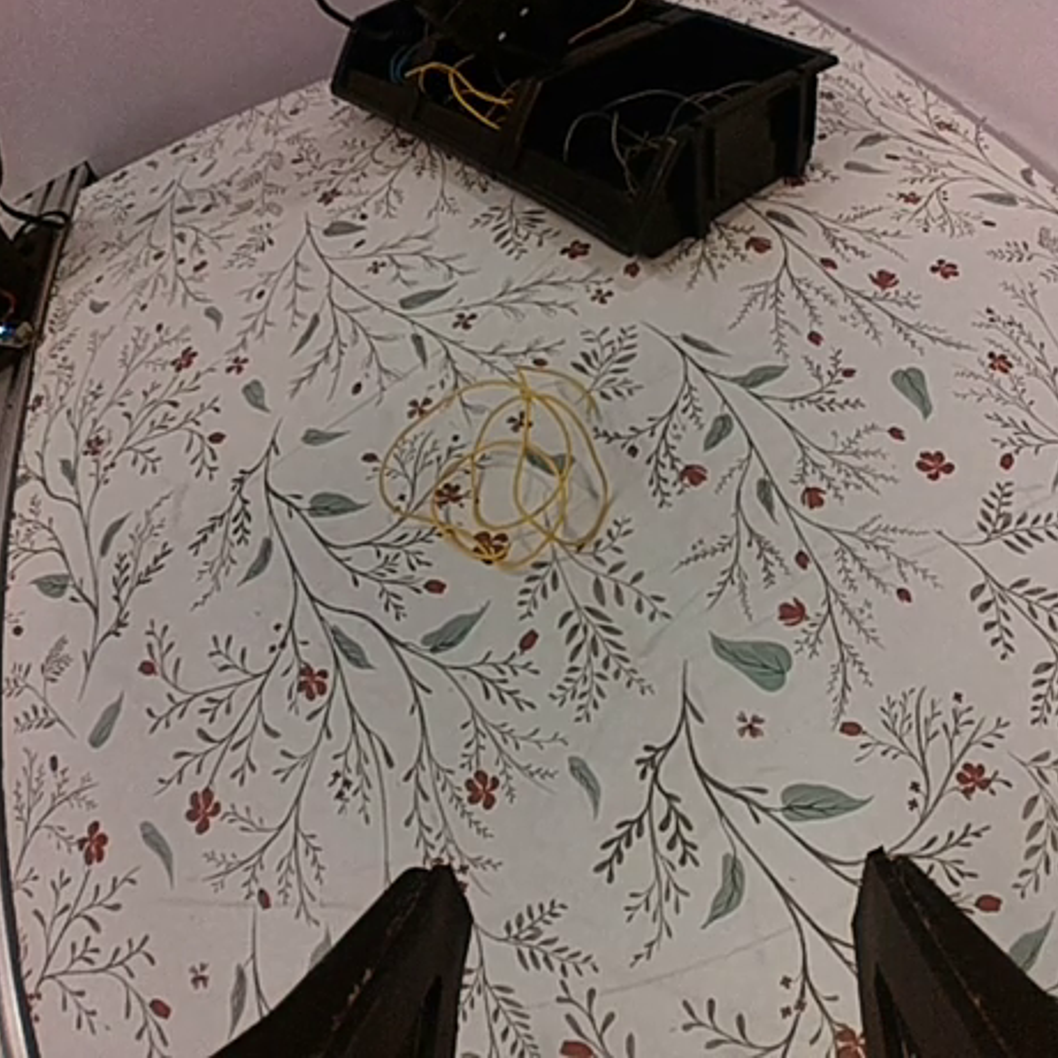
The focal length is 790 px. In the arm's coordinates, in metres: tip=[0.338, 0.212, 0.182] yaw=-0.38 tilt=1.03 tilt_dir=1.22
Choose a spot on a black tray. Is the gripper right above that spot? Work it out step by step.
Black tray: at (725, 143)
Where the gripper would land: (679, 940)
Error right in the picture ≈ 0.041 m
Error up in the picture ≈ 0.374 m
Picture right, in the arm's axes = (cos(yaw), sin(yaw)) = (cos(-0.38), sin(-0.38)) = (0.929, -0.371)
Picture up, in the arm's axes = (-sin(yaw), cos(yaw)) = (0.371, 0.929)
Move = error right × picture right + error up × picture up = 0.041 × (0.929, -0.371) + 0.374 × (0.371, 0.929) = (0.177, 0.332) m
New position = tip + move = (0.338, 0.212) + (0.177, 0.332) = (0.515, 0.544) m
Length of the move = √(0.177² + 0.332²) = 0.376 m
Lined up (within 0.02 m)? 0.376 ≥ 0.02, so no
